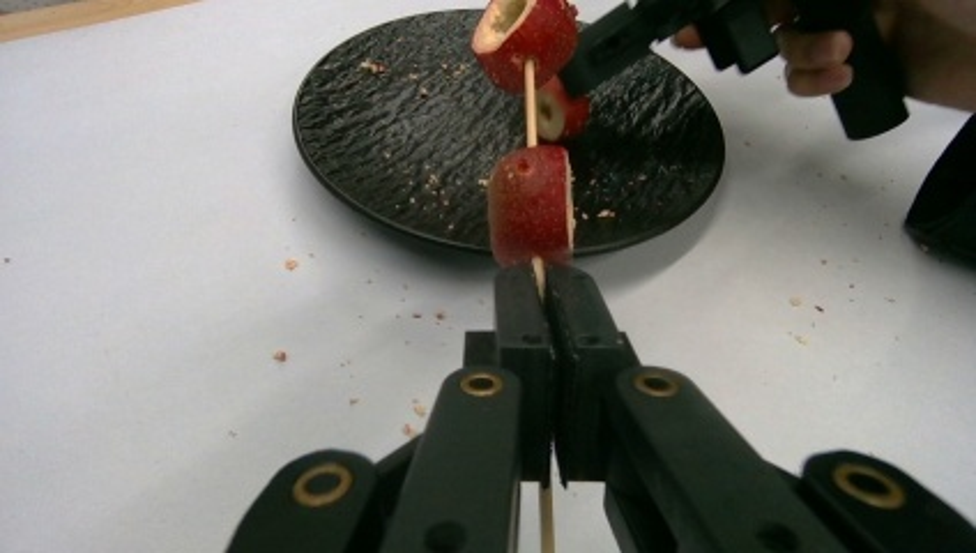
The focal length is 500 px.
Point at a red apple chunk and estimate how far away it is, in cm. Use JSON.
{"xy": [530, 192], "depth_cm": 10.0}
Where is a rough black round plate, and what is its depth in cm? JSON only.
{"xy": [408, 125], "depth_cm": 24.9}
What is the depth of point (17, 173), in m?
0.225
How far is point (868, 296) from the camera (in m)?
0.212
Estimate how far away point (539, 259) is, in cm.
10.8
